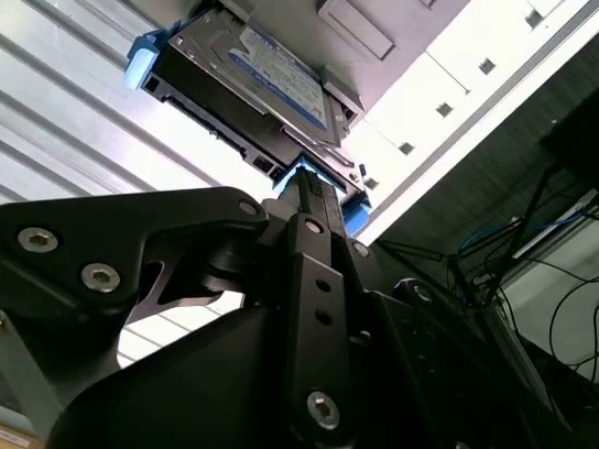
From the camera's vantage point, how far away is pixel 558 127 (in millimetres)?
1179

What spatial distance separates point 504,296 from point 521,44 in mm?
1146

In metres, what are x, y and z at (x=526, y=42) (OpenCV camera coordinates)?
(0.157, -0.126, 0.307)

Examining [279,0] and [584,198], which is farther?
[584,198]

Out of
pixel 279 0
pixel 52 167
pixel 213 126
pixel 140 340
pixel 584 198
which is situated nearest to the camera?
pixel 213 126

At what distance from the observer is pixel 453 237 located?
1.360 m

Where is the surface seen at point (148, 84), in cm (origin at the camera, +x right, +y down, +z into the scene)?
(-6.0, -5.6, 17.0)

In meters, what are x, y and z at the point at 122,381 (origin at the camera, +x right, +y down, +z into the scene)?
(-0.026, 0.023, 0.063)

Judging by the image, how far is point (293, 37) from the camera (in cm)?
29.2

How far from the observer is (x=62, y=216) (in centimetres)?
8.1

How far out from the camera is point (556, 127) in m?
1.179

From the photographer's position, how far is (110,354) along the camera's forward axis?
3.05 inches

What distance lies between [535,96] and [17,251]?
4.239 ft

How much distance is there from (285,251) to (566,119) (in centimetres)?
130.0

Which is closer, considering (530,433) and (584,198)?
(530,433)

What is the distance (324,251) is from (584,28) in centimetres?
29.8

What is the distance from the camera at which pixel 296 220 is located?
0.122 metres

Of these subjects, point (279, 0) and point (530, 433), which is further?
point (279, 0)

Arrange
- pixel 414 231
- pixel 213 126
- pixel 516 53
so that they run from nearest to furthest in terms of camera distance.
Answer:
1. pixel 213 126
2. pixel 516 53
3. pixel 414 231

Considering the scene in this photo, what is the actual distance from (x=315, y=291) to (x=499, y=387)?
43mm

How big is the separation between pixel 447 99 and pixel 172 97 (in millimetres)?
228

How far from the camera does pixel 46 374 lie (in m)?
0.068

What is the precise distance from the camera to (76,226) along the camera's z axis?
8.1 centimetres
